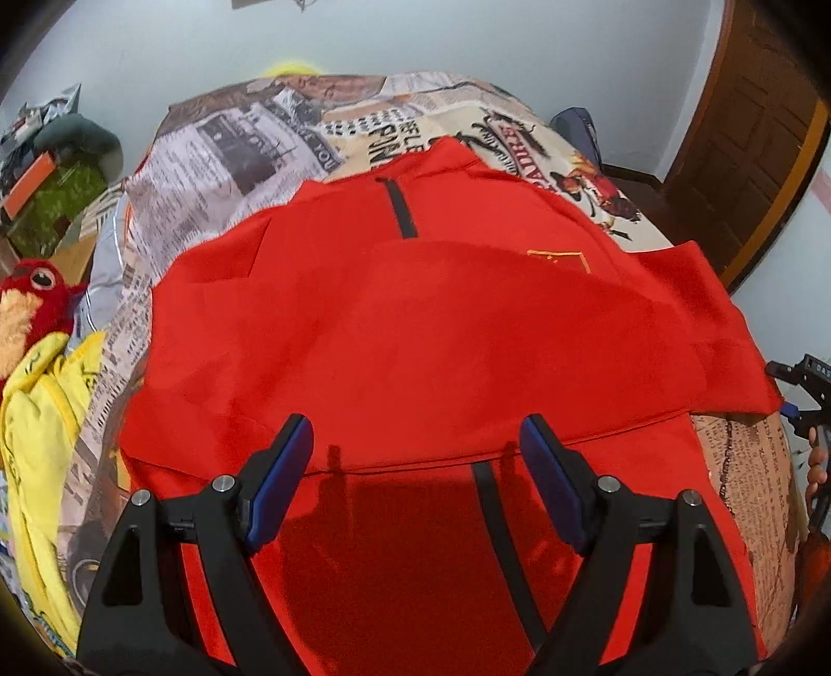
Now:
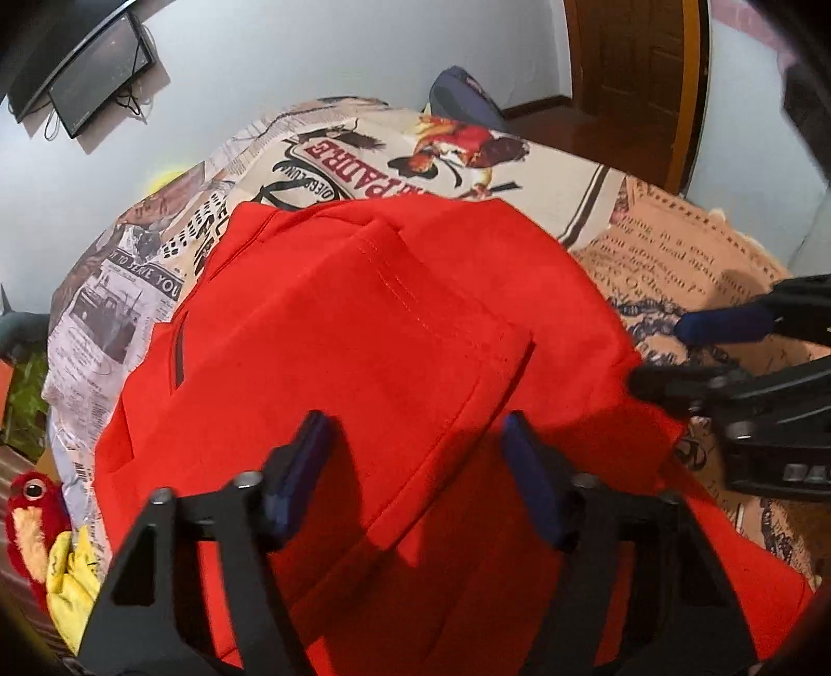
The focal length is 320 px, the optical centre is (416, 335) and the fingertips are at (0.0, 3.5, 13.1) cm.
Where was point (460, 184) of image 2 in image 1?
[594, 216]
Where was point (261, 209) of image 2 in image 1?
[467, 151]
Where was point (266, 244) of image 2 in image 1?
[474, 180]
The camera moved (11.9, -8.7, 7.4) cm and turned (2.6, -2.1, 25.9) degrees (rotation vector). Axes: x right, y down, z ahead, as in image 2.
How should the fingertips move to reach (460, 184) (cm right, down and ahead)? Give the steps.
Same point in image 1: (594, 216)
Lens distortion: too large to triangulate
Estimated depth ≈ 29.0 cm
Right of the camera ≈ 4.4 cm
Down from the camera ≈ -14.9 cm
From the fingertips = (right, down, depth) - fingertips = (4.4, -14.9, 29.0) - (0.0, 3.5, 13.1) = (4.4, -18.4, 15.9) cm
Between the fingers? no
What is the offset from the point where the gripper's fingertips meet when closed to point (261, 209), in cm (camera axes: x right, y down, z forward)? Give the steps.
Same point in image 1: (467, 151)
Lens distortion: too large to triangulate
Estimated depth ≈ 25.6 cm
Right of the camera ≈ -14.4 cm
Down from the camera ≈ -11.7 cm
From the fingertips = (right, down, depth) - fingertips = (-14.4, -11.7, 25.6) - (0.0, 3.5, 13.1) = (-14.4, -15.2, 12.5) cm
Between the fingers? no
